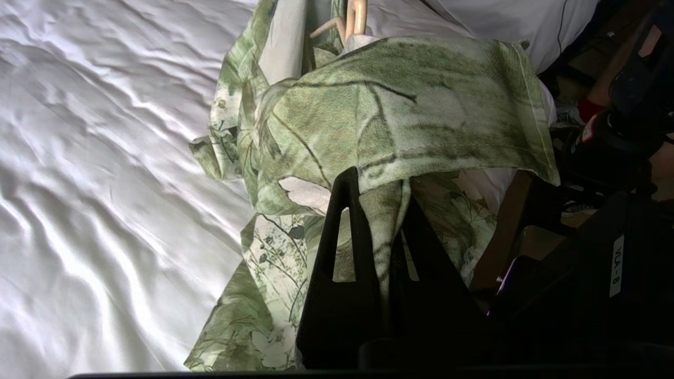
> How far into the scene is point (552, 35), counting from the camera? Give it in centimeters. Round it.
about 102 centimeters
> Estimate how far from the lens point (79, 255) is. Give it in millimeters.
about 350 millimeters
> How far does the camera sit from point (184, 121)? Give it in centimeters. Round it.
about 45 centimeters
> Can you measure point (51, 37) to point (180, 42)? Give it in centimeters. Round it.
about 17 centimeters
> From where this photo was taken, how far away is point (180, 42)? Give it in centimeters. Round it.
about 51 centimeters
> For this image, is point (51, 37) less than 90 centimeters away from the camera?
yes
